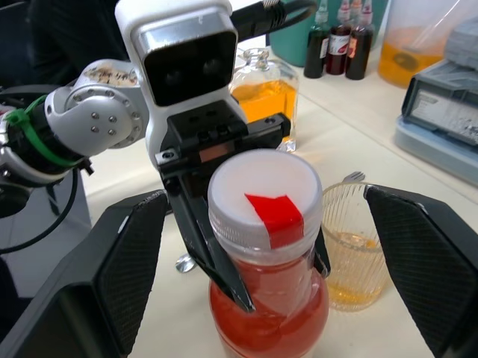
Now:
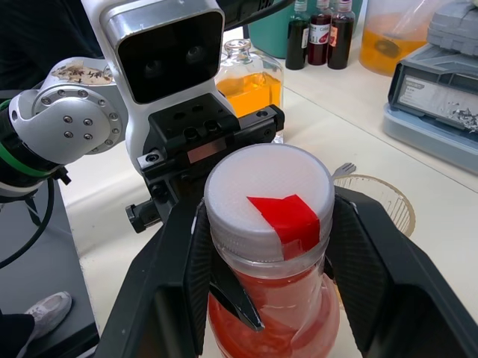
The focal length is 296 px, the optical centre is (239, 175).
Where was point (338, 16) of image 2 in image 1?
[358, 28]
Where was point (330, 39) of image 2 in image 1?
[349, 51]
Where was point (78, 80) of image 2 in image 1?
[107, 81]
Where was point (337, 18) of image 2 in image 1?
[356, 30]
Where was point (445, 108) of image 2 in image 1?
[457, 123]
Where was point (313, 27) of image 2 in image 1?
[332, 37]
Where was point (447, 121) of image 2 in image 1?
[459, 137]
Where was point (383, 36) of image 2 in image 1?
[402, 49]
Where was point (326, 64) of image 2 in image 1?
[343, 74]
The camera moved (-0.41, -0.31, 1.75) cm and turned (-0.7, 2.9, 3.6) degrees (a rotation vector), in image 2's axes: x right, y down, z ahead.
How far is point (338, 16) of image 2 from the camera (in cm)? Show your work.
In image 1: (358, 28)
Lens distortion: small
With the camera's turn undone = (358, 28) rotated by (0.7, -2.9, -3.6) degrees = (332, 20)
Disparity in x = 332 - 338 = -6 px, too small to triangulate
Estimated depth: about 51.4 cm
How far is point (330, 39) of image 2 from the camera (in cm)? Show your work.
In image 1: (349, 51)
Lens distortion: small
With the camera's turn undone = (349, 51) rotated by (0.7, -2.9, -3.6) degrees = (325, 43)
Disparity in x = 325 - 330 = -5 px, too small to triangulate
Estimated depth: about 54.0 cm
